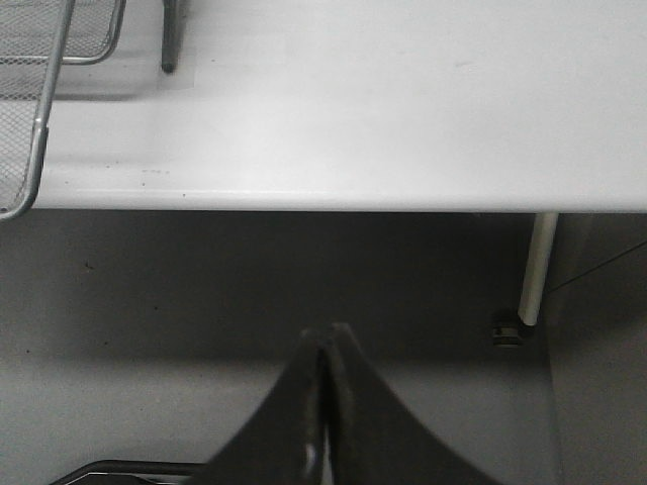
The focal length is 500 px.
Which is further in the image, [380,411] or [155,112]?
[155,112]

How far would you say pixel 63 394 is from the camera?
1.098 metres

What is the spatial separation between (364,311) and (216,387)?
1.206ft

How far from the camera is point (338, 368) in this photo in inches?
3.57

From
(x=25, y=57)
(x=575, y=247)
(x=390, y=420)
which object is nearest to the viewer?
(x=390, y=420)

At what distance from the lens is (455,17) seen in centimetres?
43.1

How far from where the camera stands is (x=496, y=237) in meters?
1.185

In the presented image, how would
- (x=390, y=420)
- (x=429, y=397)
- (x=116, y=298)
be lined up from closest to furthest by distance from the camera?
1. (x=390, y=420)
2. (x=429, y=397)
3. (x=116, y=298)

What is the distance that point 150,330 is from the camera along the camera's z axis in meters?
1.141

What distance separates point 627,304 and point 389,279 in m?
0.550

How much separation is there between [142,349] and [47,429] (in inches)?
9.74

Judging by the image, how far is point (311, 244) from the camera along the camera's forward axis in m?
1.189

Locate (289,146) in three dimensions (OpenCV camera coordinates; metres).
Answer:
(-0.024, -0.067, 0.391)

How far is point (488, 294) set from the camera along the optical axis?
1145mm

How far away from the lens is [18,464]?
1.044 m

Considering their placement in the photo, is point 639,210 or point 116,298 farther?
point 116,298

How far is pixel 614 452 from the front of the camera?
707 millimetres

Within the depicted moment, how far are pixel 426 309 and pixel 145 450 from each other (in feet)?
2.222

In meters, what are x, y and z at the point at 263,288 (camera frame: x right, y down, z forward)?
(-0.133, 0.135, 1.164)

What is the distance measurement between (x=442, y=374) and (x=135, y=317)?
0.703 m

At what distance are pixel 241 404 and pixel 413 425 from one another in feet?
3.575

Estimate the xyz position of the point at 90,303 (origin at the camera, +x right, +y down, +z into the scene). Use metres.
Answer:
(-0.534, 0.169, 1.165)

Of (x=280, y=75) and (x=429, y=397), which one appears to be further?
(x=429, y=397)
